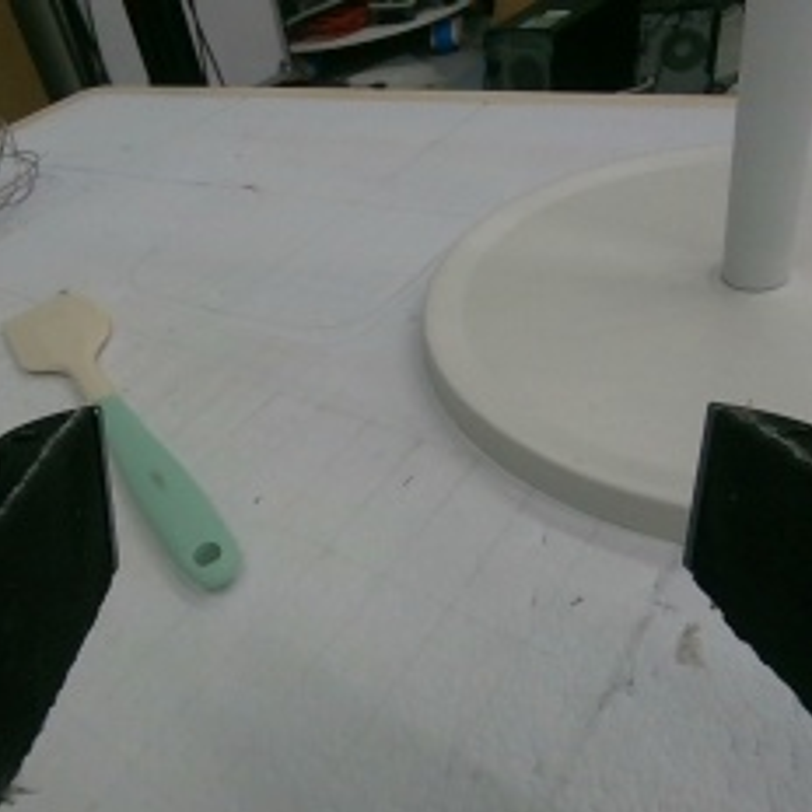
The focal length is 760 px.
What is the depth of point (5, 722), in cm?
7.1
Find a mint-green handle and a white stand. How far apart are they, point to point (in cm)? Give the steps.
Mint-green handle: at (169, 498), depth ≈ 22.1 cm
White stand: at (593, 330), depth ≈ 23.4 cm
Difference across the image ≈ 13.7 cm
Depth difference = 23.4 - 22.1 = 1.3 cm
Distance = sqrt(difference across the image^2 + depth difference^2) = sqrt(13.7^2 + 1.3^2) = 13.8 cm
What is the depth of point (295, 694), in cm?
17.4
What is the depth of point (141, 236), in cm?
39.9
